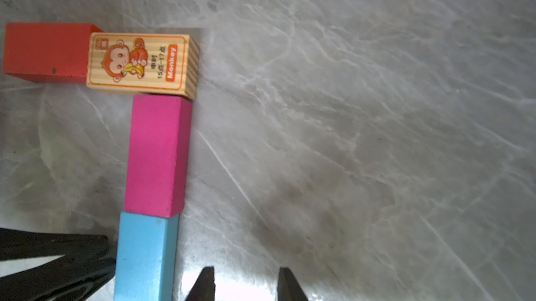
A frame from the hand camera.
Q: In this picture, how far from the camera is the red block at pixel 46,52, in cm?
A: 12.9 centimeters
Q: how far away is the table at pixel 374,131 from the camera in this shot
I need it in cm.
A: 11.3 centimeters
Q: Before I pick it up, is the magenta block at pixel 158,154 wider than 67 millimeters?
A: No
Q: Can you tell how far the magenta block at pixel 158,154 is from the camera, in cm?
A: 11.7 centimeters
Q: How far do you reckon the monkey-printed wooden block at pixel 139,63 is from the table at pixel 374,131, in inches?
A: 5.1 inches
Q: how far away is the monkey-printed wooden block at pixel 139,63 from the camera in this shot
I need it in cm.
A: 11.9 centimeters
